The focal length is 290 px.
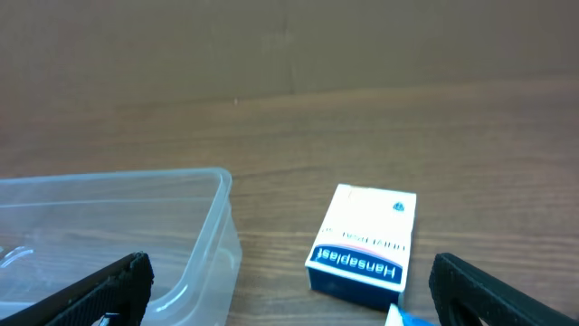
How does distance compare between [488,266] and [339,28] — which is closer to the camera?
[488,266]

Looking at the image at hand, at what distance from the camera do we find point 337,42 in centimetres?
55.8

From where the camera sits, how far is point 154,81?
0.655 meters

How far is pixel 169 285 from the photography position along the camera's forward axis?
0.289m

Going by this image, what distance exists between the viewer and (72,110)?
2.390 feet

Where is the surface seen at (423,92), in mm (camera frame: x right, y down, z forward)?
(257, -129, 549)

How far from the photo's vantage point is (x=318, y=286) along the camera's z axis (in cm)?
25.8

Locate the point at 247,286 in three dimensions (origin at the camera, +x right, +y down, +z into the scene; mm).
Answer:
(-37, 118, 277)

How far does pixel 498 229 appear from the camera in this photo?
287 millimetres

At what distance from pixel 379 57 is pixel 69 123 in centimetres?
70.9

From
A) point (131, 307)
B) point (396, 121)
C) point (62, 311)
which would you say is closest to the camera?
point (62, 311)

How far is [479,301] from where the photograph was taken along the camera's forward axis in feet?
0.231

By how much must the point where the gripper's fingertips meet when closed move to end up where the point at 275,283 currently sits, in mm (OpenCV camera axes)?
(-11, 80, 180)

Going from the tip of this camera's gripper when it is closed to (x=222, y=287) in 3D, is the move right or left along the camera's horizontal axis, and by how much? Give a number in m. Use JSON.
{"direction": "left", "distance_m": 0.057}

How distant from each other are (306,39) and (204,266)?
19.14 inches

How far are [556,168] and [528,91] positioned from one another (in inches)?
8.92

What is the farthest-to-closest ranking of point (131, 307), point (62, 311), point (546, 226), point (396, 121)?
point (396, 121)
point (546, 226)
point (131, 307)
point (62, 311)

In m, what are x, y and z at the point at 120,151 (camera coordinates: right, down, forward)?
(-0.302, -0.018, 0.532)

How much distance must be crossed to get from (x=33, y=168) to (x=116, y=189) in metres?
0.375

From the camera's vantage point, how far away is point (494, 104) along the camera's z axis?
478 millimetres

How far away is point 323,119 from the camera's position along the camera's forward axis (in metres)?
0.522

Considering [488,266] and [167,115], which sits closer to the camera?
[488,266]

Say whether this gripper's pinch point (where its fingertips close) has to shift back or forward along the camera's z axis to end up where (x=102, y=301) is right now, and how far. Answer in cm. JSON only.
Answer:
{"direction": "back", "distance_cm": 2.2}

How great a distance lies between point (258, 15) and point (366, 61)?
0.225m

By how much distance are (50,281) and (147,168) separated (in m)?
0.198

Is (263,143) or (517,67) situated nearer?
(263,143)

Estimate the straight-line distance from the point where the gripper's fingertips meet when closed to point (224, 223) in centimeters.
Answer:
15.7
